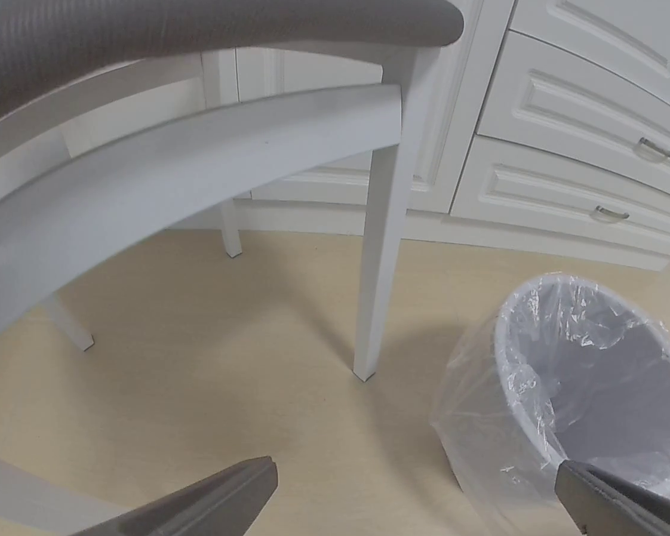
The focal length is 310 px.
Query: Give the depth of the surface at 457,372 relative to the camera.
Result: 25.0 cm.
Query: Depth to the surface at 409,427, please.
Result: 38.7 cm.
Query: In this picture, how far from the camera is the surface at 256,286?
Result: 58.7 cm.
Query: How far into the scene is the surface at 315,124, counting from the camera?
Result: 15.3 cm.
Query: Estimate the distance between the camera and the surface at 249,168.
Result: 14.2 cm.
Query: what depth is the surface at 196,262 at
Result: 63.4 cm.
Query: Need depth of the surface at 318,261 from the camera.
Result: 63.6 cm.
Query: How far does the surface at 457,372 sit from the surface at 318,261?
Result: 42.5 cm.
